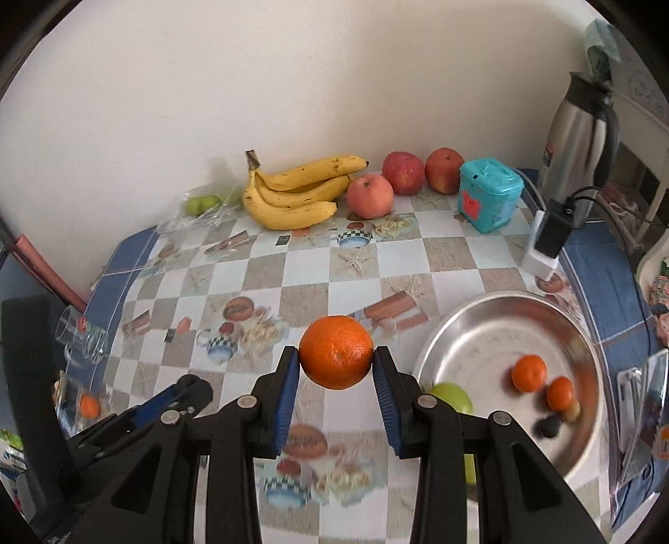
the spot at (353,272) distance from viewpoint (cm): 33.5
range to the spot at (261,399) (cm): 7.7
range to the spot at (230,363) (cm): 29.9
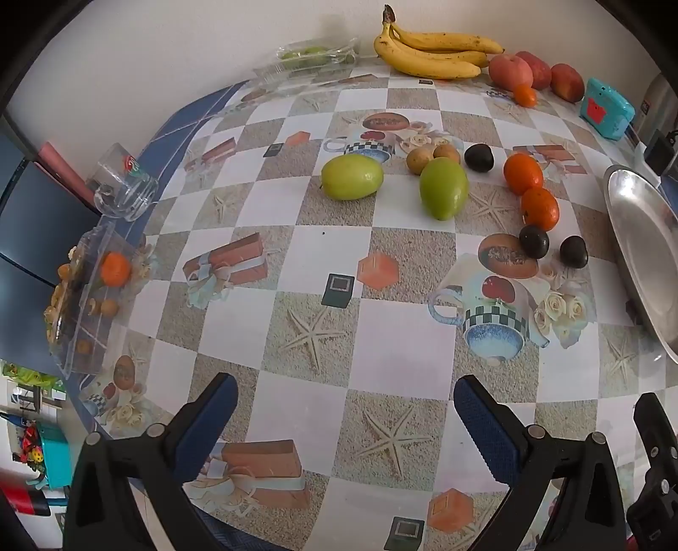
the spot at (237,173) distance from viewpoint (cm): 26.2
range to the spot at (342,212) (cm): 21.0
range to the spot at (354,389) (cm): 16.1
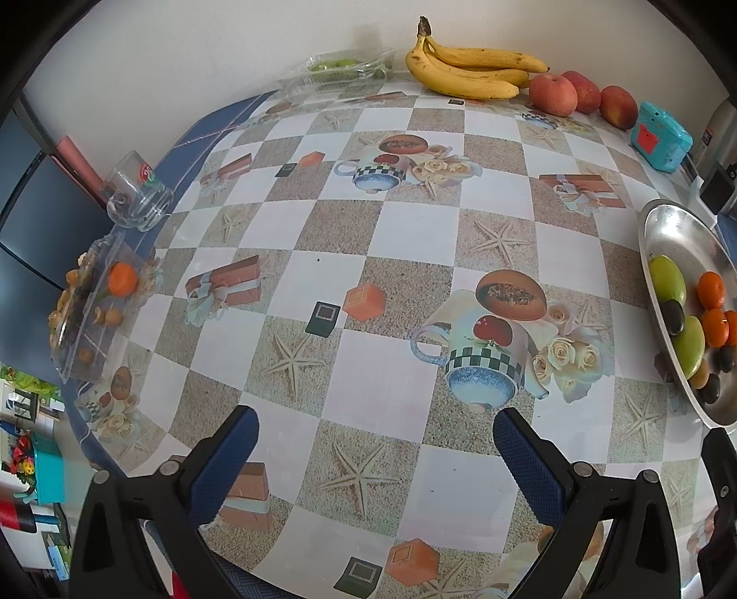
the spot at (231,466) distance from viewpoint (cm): 7.9
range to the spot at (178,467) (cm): 6.2
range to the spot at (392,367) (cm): 17.6
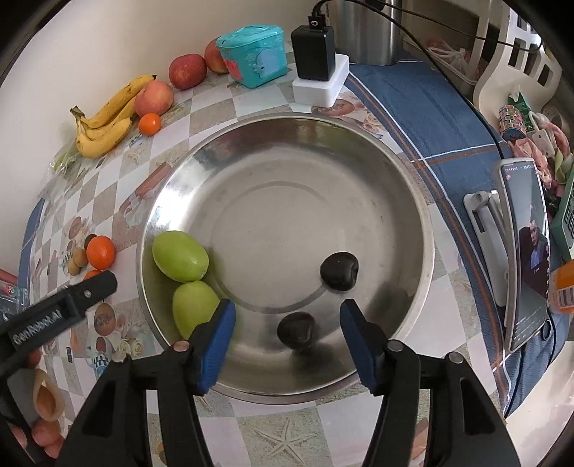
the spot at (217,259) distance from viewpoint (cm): 18.0
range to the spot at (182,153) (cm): 23.0
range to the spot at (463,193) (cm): 16.0
